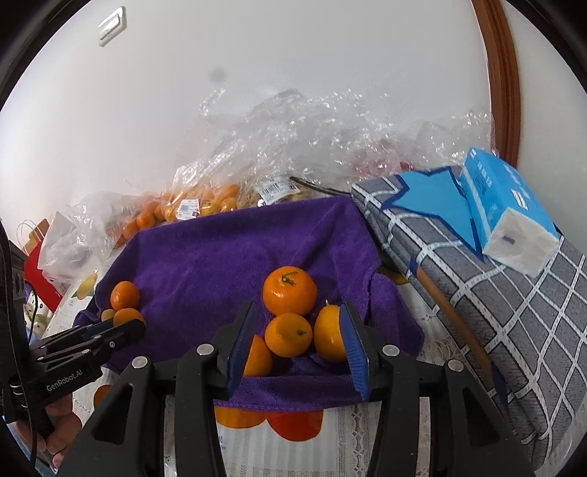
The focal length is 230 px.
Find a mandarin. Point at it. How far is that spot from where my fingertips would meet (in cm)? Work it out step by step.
Where the fingertips would meet: pixel (299, 311), depth ≈ 12.9 cm
Mandarin: pixel (288, 335), depth ≈ 13.5 cm
Forward = object depth - fingertip depth = 13.5 - 12.9 = 0.6 cm
Right of the fingertips ≈ -0.7 cm
Down from the fingertips ≈ 1.7 cm
Straight-line distance = √(forward² + right² + down²) = √(0.6² + (-0.7)² + 1.7²) = 1.9 cm
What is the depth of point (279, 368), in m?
0.14
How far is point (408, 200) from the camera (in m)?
0.21
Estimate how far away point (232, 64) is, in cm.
28.5
